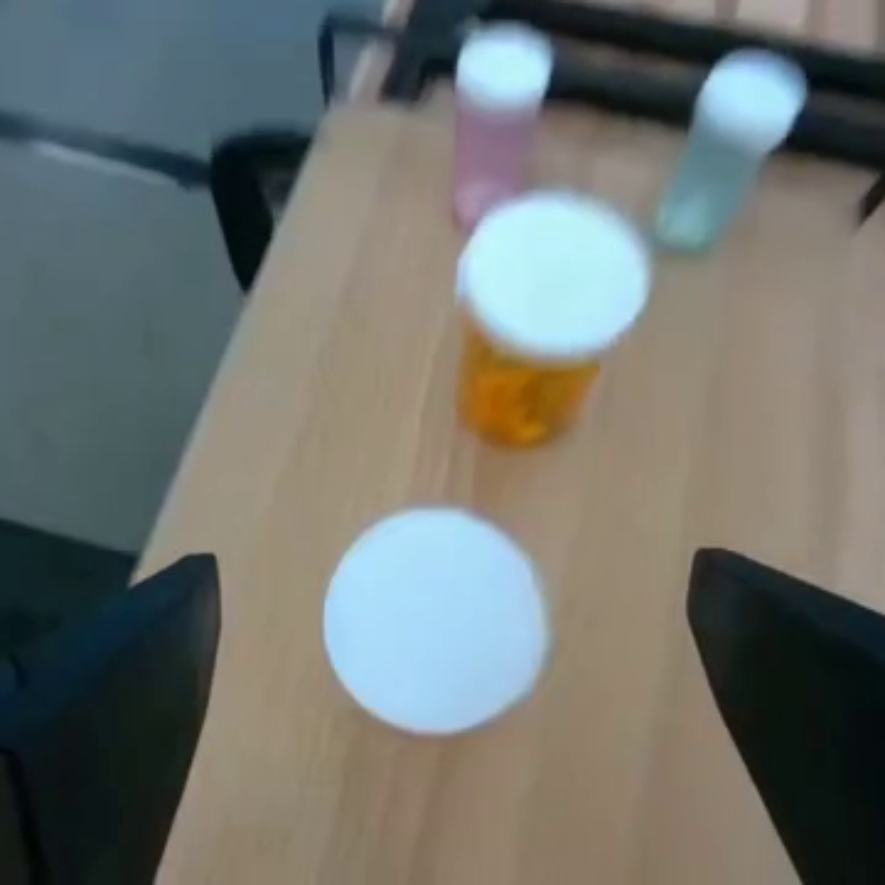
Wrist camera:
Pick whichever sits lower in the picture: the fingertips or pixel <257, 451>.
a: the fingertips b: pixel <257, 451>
a

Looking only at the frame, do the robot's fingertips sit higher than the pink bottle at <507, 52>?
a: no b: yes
a

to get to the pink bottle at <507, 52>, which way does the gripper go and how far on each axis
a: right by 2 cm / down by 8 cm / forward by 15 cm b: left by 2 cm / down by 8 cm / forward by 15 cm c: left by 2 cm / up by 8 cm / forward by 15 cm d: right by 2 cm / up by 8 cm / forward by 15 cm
d

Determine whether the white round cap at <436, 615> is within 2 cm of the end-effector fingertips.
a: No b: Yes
a

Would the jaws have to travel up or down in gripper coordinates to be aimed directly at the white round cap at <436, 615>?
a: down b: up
a

